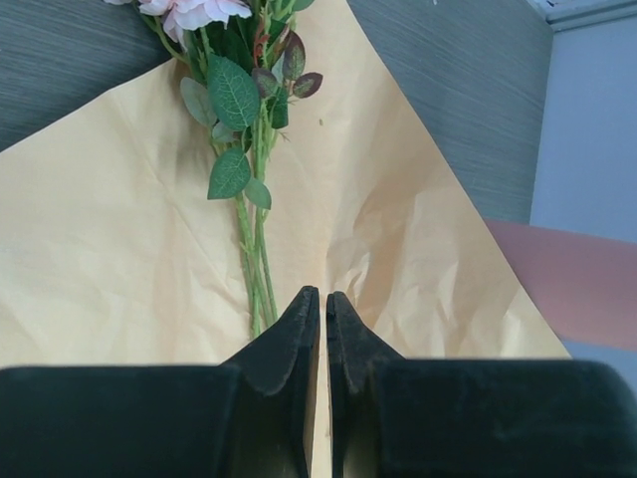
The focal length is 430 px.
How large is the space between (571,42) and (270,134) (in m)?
0.746

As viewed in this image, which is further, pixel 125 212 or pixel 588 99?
pixel 588 99

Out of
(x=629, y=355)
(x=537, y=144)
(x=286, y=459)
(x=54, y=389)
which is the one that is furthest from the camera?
(x=537, y=144)

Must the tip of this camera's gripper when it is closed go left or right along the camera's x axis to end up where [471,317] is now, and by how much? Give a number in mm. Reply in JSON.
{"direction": "right", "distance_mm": 144}

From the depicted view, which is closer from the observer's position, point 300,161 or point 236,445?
point 236,445

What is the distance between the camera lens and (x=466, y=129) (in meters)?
0.627

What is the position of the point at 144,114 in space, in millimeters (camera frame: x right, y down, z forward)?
(-121, -87, 302)

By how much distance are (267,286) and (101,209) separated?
0.543ft

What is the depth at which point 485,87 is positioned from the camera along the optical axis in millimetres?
651

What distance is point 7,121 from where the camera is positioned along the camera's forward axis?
0.872ft

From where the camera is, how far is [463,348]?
0.411m

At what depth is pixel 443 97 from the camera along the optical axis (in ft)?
1.897

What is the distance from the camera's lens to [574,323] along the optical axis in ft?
1.169

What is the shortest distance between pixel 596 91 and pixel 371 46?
561 mm

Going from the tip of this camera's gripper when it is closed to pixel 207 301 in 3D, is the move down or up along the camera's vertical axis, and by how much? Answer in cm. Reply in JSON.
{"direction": "down", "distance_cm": 3.5}

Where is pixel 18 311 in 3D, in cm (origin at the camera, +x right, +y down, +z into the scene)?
(-17.1, 4.1, 24.6)

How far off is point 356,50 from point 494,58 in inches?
13.02

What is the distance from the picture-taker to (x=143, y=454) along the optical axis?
3.0 centimetres

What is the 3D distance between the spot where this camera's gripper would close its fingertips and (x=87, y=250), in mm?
198

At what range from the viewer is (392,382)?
3.3cm

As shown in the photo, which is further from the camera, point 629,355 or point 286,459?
point 629,355

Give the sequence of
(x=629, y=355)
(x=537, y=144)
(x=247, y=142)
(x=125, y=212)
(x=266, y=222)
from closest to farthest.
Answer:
(x=125, y=212) < (x=247, y=142) < (x=266, y=222) < (x=629, y=355) < (x=537, y=144)

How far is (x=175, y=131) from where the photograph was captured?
1.075 feet

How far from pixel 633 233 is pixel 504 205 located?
0.740 feet

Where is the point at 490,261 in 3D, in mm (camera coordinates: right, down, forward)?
(155, 20, 385)

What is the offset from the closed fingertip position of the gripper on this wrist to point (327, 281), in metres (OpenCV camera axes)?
(0.010, 0.027, 0.313)

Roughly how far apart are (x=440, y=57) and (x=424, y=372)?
0.605m
